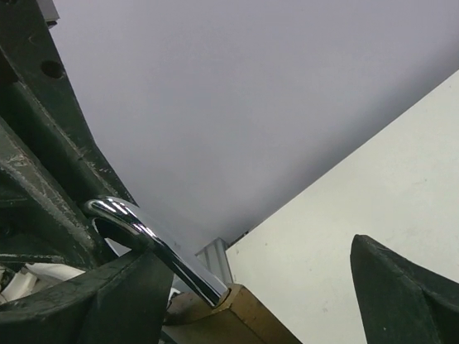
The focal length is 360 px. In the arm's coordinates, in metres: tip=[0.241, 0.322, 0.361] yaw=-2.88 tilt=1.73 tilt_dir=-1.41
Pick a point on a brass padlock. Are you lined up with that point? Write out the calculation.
Brass padlock: pixel (236, 341)
Going straight down, the gripper lands: below the image
Error right in the image ≈ -0.005 m
Error up in the image ≈ -0.045 m (as if seen from straight overhead; perspective puts the point's pixel above the landing spot)
Image right, in the arm's axes = (cos(yaw), sin(yaw)) = (cos(-2.88), sin(-2.88)) = (-0.966, -0.259)
Image up, in the arm's axes = (-sin(yaw), cos(yaw)) = (0.259, -0.966)
Move = error right · image right + error up · image up = -0.005 · (-0.966, -0.259) + (-0.045) · (0.259, -0.966) = (-0.007, 0.045) m
New position = tip + move = (0.241, 0.322) + (-0.007, 0.045) = (0.234, 0.367) m
Distance to move = √((-0.007)² + 0.045²) = 0.046 m
Lined up (within 0.02 m)? 0.046 ≥ 0.02, so no
